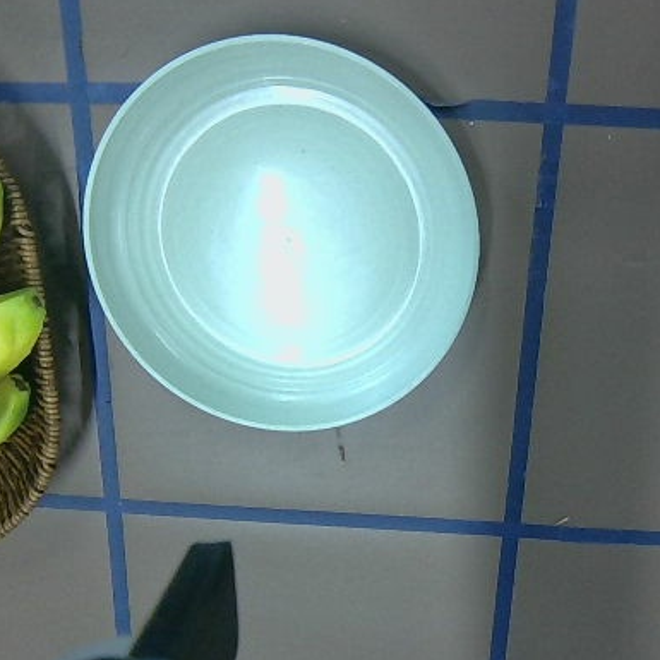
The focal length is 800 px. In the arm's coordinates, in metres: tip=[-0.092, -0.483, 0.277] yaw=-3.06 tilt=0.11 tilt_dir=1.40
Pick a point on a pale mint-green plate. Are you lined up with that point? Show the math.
Pale mint-green plate: at (283, 230)
Going straight down, the gripper lands at: (464, 279)
Offset right in the picture ~ -0.092 m
Offset up in the picture ~ 0.024 m
Picture right, in the arm's axes = (cos(yaw), sin(yaw)) = (cos(-3.06), sin(-3.06)) = (-0.997, -0.082)
Picture up, in the arm's axes = (-sin(yaw), cos(yaw)) = (0.082, -0.997)
Move = offset right * picture right + offset up * picture up = -0.092 * (-0.997, -0.082) + 0.024 * (0.082, -0.997) = (0.094, -0.016) m
Goal = tip + move = (-0.092, -0.483) + (0.094, -0.016) = (0.002, -0.499) m
Length of the move = sqrt(0.094**2 + (-0.016)**2) = 0.095 m
Lined up (within 0.02 m)? 0.095 >= 0.02, so no
